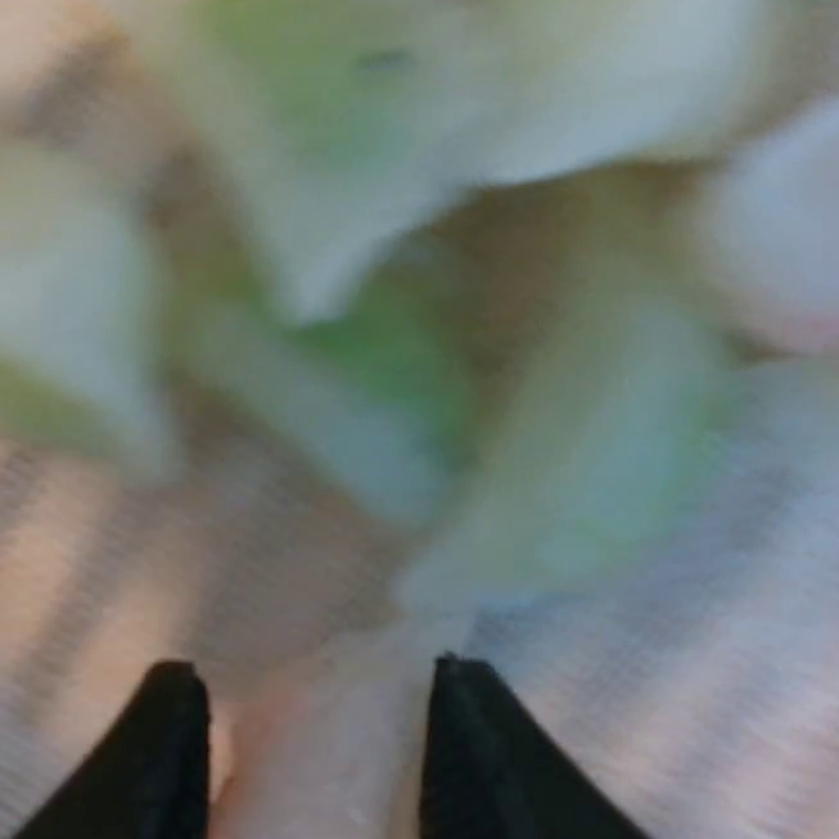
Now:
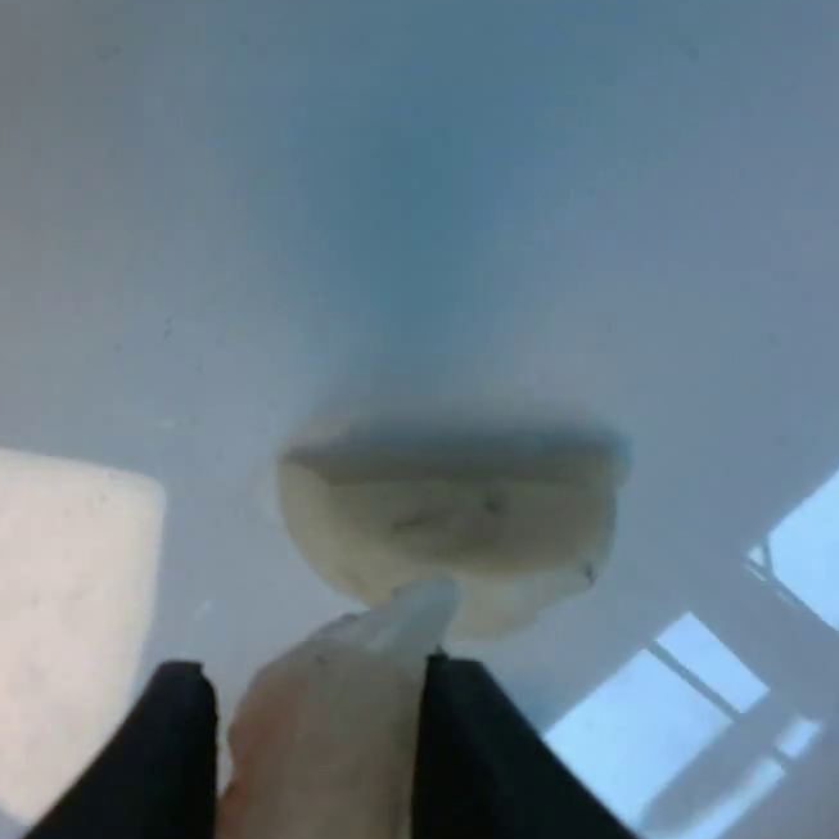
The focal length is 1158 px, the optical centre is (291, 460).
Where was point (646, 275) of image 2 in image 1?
out of view
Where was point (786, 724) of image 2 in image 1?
out of view
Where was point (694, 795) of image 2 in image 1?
out of view
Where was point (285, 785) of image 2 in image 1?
moved
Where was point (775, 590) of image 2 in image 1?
out of view
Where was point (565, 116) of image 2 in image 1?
out of view
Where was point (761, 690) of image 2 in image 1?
out of view
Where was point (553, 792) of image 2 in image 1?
on the gripper
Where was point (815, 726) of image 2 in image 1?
out of view
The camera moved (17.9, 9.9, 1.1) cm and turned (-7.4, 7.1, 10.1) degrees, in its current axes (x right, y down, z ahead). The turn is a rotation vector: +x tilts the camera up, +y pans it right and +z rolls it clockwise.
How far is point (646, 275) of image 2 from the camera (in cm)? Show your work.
In image 1: out of view, so can't triangulate
Estimated depth ≈ 19.1 cm
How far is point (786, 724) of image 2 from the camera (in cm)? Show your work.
In image 1: out of view, so can't triangulate
Estimated depth ≈ 21.6 cm
